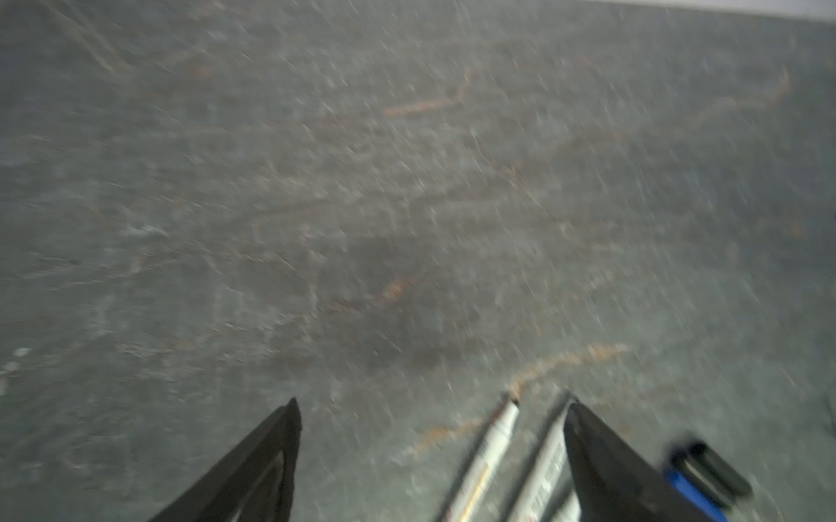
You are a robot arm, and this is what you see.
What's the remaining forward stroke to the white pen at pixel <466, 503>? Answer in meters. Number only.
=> 0.040
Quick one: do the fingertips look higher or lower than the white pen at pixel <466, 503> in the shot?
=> higher
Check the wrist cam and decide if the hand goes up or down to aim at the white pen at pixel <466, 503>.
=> down
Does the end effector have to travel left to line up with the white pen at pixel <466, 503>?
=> no
